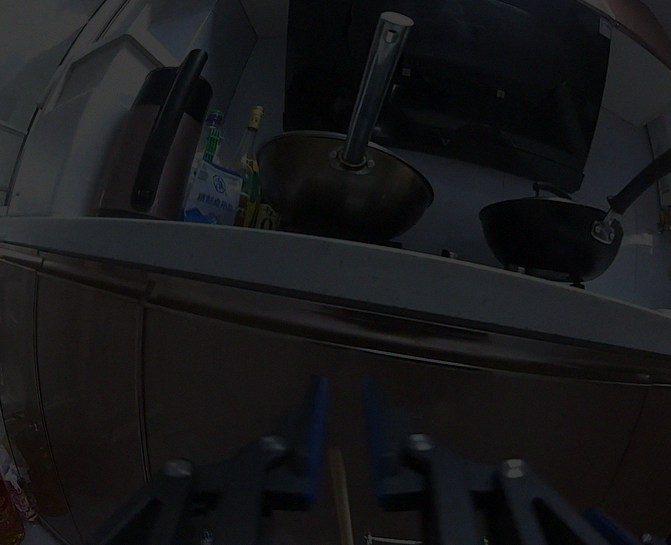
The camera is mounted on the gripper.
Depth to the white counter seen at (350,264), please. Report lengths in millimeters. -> ~239 mm
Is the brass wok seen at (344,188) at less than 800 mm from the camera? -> yes
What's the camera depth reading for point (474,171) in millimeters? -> ~801 mm
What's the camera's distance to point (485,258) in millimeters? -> ~785 mm
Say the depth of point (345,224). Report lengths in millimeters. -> ~508 mm
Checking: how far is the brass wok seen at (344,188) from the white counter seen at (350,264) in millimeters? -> ~239 mm
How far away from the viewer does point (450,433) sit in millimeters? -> ~228 mm
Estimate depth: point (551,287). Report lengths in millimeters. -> ~216 mm
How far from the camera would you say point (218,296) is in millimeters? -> ~259 mm
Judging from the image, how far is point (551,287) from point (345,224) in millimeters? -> ~346 mm
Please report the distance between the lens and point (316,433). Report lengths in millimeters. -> ~84 mm
